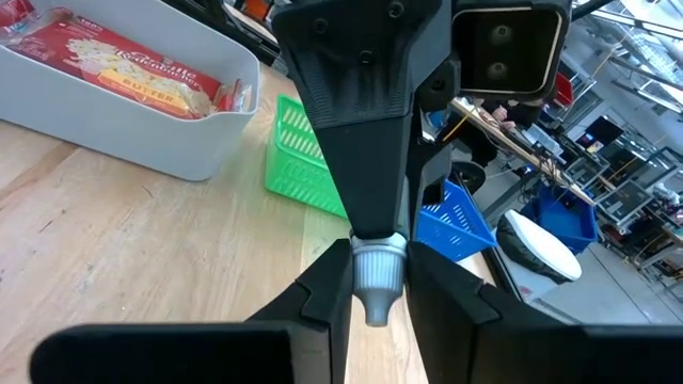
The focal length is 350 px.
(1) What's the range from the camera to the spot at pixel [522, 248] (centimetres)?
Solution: 152.2 cm
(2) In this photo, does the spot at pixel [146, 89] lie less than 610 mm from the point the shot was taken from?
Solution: yes
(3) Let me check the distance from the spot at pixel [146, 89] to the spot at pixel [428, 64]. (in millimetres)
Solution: 234 mm
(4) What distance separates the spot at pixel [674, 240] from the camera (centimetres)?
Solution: 476.7 cm
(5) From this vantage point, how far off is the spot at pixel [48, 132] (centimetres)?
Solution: 23.8 cm
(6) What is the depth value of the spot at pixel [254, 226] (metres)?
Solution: 0.296 m
